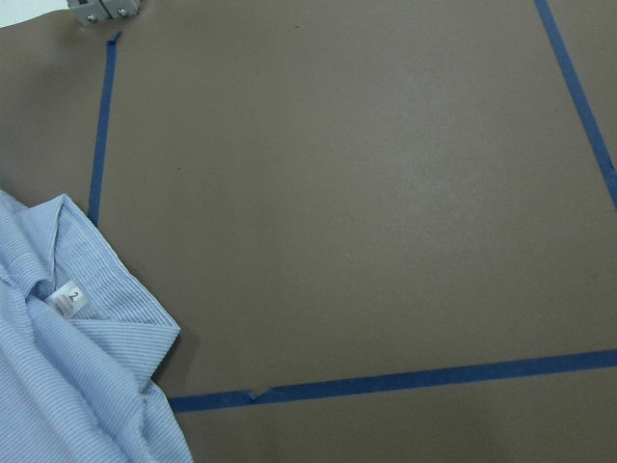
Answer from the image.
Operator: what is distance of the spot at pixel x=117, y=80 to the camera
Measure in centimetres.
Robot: about 42.4cm
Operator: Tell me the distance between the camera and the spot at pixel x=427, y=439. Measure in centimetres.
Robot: about 27.0cm
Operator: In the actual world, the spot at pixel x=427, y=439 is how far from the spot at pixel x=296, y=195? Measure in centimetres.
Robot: about 19.1cm
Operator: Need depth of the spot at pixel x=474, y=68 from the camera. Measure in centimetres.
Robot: about 37.0cm
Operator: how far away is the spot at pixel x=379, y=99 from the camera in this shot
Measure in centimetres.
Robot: about 37.2cm
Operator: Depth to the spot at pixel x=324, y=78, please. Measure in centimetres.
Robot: about 38.9cm
